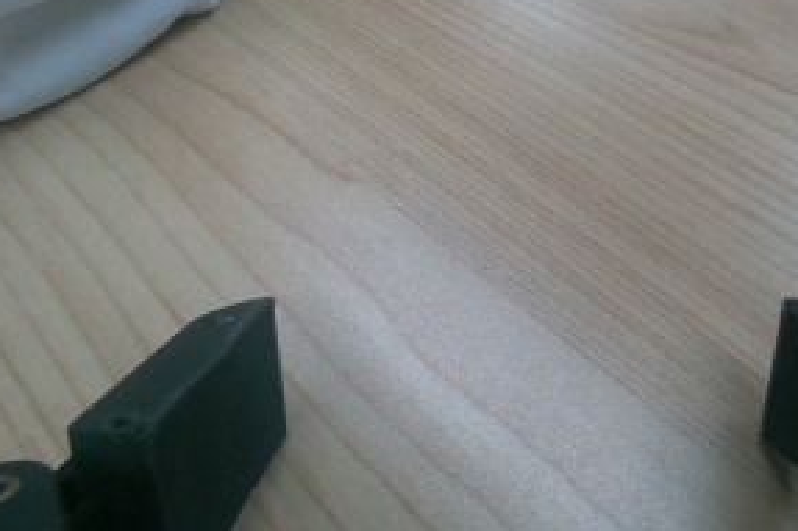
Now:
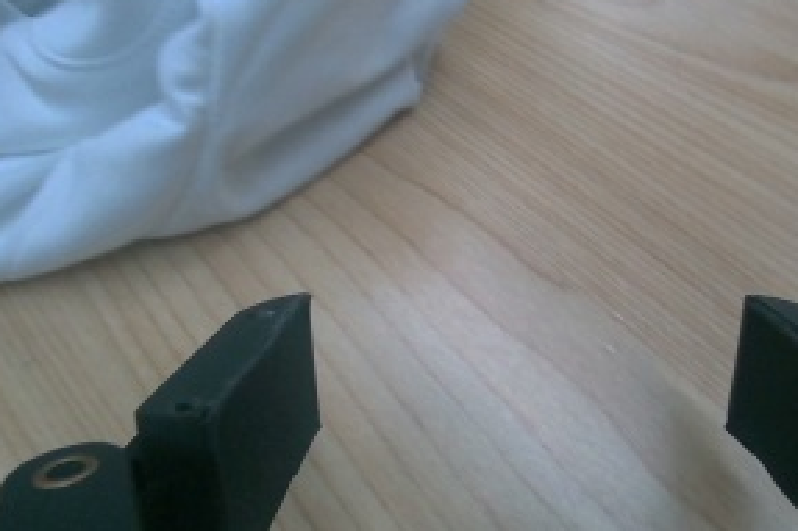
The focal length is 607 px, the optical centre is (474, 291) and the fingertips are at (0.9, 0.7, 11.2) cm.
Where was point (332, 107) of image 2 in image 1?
out of view
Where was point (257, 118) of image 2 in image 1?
out of view
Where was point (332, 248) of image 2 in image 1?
[107, 152]
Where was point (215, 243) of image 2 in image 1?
out of view
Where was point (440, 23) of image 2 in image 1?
out of view
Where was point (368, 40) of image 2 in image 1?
out of view
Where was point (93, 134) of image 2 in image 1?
out of view
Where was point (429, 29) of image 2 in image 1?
out of view
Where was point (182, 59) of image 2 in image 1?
out of view
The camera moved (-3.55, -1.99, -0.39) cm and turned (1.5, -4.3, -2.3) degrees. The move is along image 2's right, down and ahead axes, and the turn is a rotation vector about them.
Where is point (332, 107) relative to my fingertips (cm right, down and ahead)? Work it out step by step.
Match in image 1: out of view, so can't triangulate
Estimated depth ≈ 14.6 cm
Right of the camera = (x - centre x) × depth / focal length = (332 - 474) × 14.6 / 607 = -3.4 cm
Down from the camera = (y - centre y) × depth / focal length = (107 - 291) × 14.6 / 607 = -4.4 cm
Offset = (right, down, depth) - fingertips = (-3.4, -4.4, 14.6) - (0.9, 0.7, 11.2) = (-4.3, -5.1, 3.4) cm
If I closed now, would that point be between the fingertips? no
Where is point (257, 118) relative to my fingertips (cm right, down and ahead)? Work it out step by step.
Match in image 1: out of view, so can't triangulate
Estimated depth ≈ 13.0 cm
Right of the camera = (x - centre x) × depth / focal length = (257 - 474) × 13.0 / 607 = -4.6 cm
Down from the camera = (y - centre y) × depth / focal length = (118 - 291) × 13.0 / 607 = -3.7 cm
Offset = (right, down, depth) - fingertips = (-4.6, -3.7, 13.0) - (0.9, 0.7, 11.2) = (-5.5, -4.4, 1.8) cm
If I closed now, would that point be between the fingertips? no
